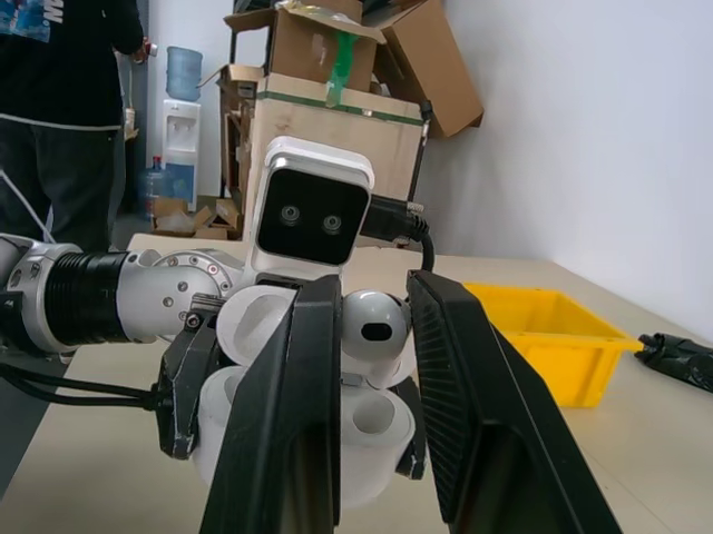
The distance from the camera to the earbud at (373,323) is 98 mm.
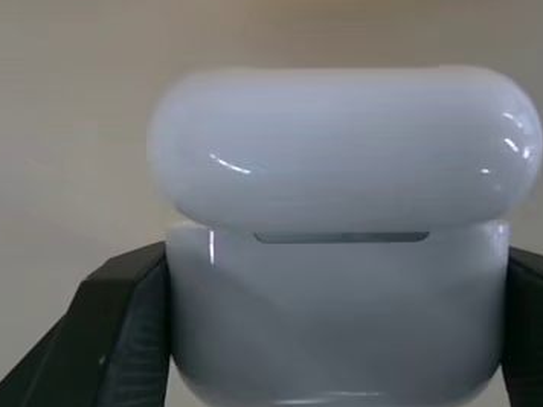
The distance from the camera to the white case at (340,250) is 82 mm.
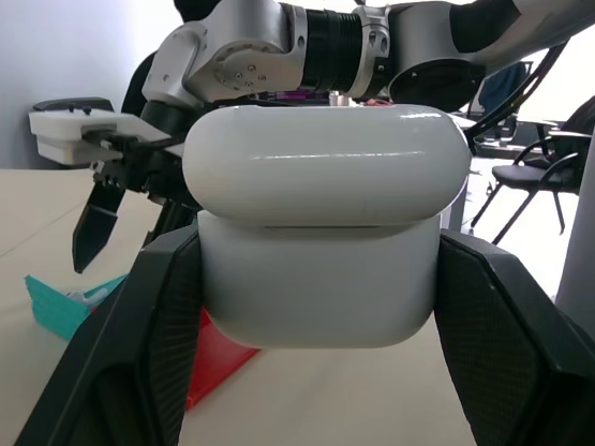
The distance from the camera to the case at (326,221) is 80 mm.
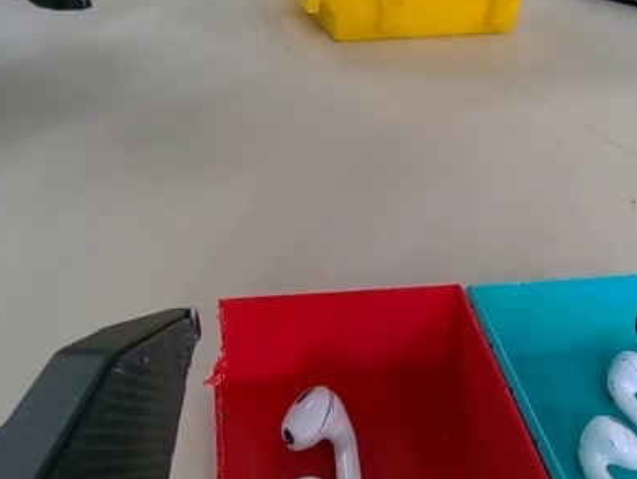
The distance from the camera to the point at (395,355) is 226 mm.
